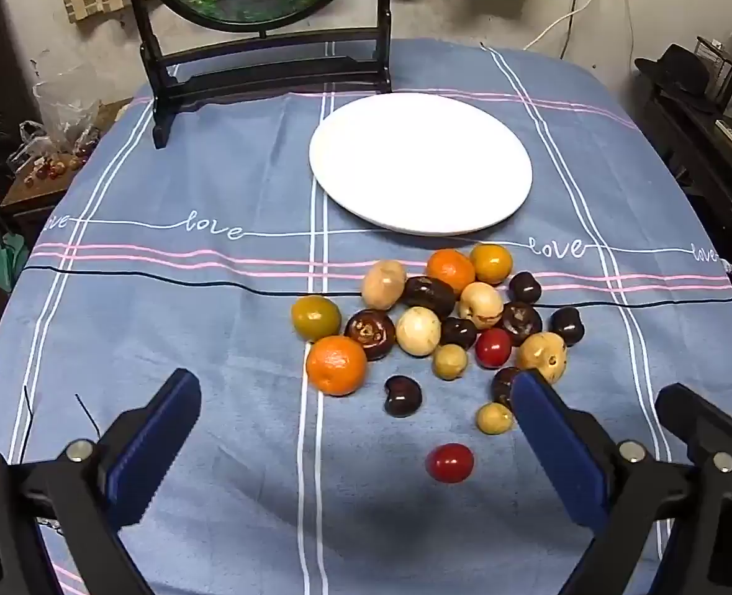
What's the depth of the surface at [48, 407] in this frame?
26.6 centimeters
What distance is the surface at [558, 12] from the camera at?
84.9 centimeters
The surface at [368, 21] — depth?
94.6 centimeters
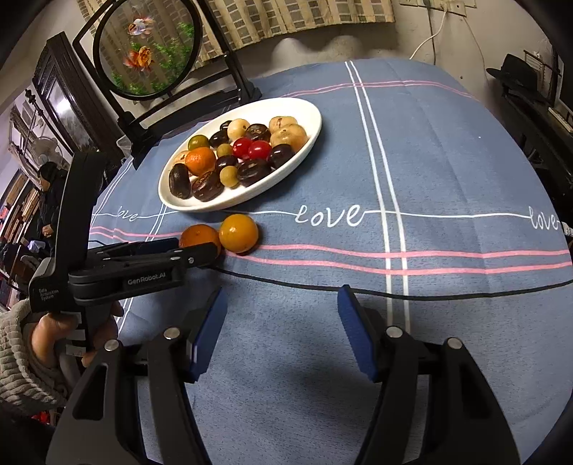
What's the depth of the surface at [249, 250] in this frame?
21.2 centimeters
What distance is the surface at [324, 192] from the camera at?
21.7 centimeters
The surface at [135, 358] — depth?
6.1 centimeters
